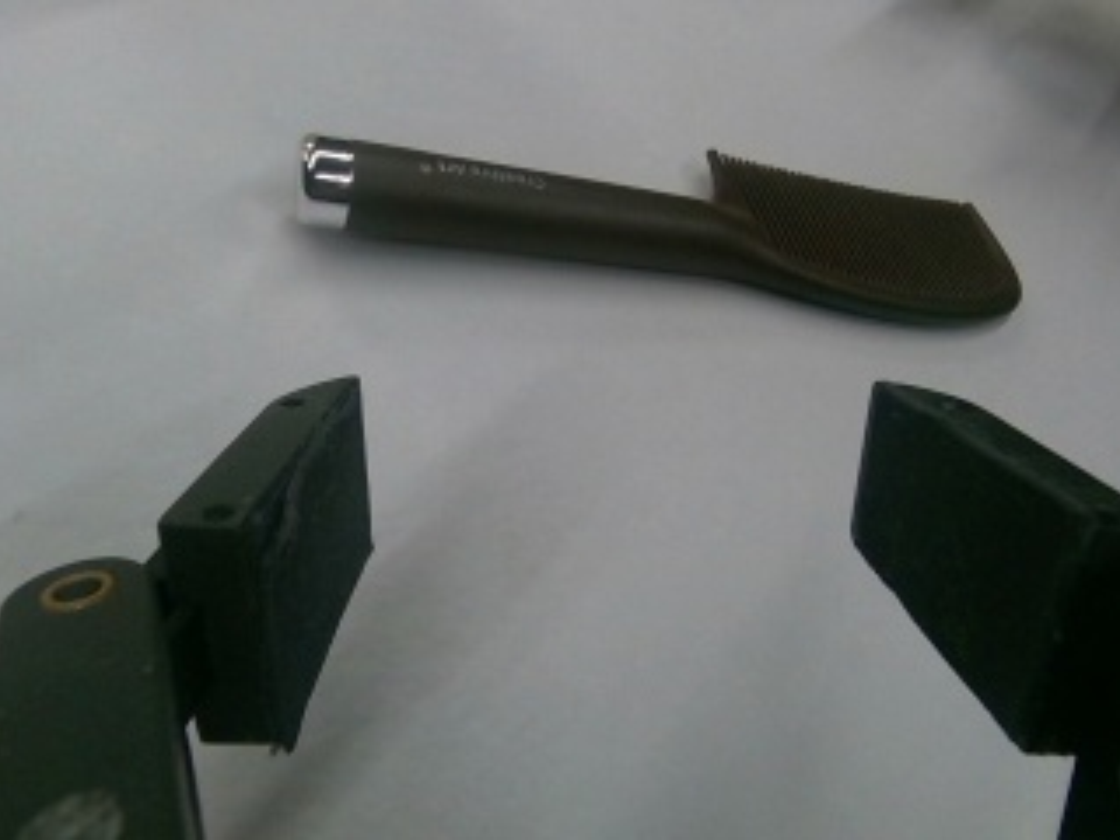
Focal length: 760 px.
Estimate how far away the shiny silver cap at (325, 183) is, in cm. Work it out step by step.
Physical span ≈ 1.8 cm
Opposite edges: (323, 226), (329, 139)
Apparent span = sqrt((329 - 323)^2 + (226 - 139)^2) = 87 px
Depth = focal length * physical span / apparent span = 760 * 1.8 / 87 = 15.7 cm
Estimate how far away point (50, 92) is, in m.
0.168
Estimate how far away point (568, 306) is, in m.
0.182
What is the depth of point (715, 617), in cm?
15.5
